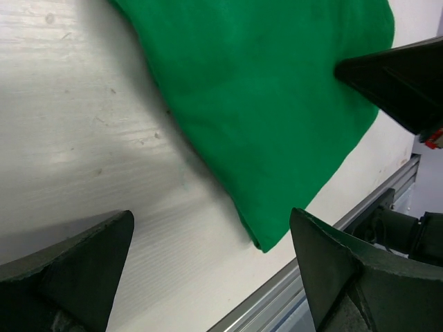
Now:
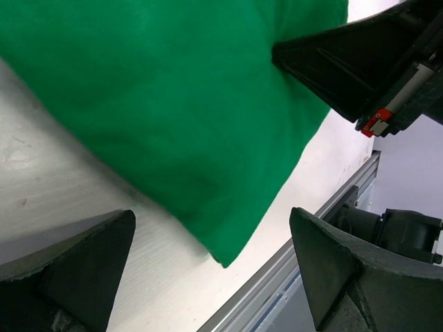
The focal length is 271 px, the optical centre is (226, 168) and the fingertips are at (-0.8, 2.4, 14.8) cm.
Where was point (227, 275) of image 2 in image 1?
[262, 261]
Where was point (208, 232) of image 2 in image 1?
[254, 216]
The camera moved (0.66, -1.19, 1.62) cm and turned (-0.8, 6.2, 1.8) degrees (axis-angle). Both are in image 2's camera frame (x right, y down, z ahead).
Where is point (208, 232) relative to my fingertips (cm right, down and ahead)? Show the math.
In image 1: (254, 216)
Lens distortion: small
Without the rotation = (254, 216) rotated by (0.8, -6.2, -1.8) degrees = (226, 211)
Disparity in y = 211 - 232 = -21 px
Pixels from centre = 211 - 168 = 43 px
Depth = (focal length * move down - pixels from centre * move ahead) / disparity = (271 * (-1.19) - 43 * 1.62) / (-21) = (-322.49 - 69.66) / (-21) = -392.15 / (-21) = 18.7 cm
Right of the camera = (x - centre x) * depth / focal length = (208 - 226) * 18.7 / 271 = -1.2 cm
Down from the camera = (y - centre y) * depth / focal length = (232 - 168) * 18.7 / 271 = 4.4 cm
Offset = (right, down, depth) - fingertips = (-1.2, 4.4, 18.7) - (-0.8, 2.4, 14.8) = (-0.4, 2.0, 3.9) cm
Would the fingertips close on that exact spot? no
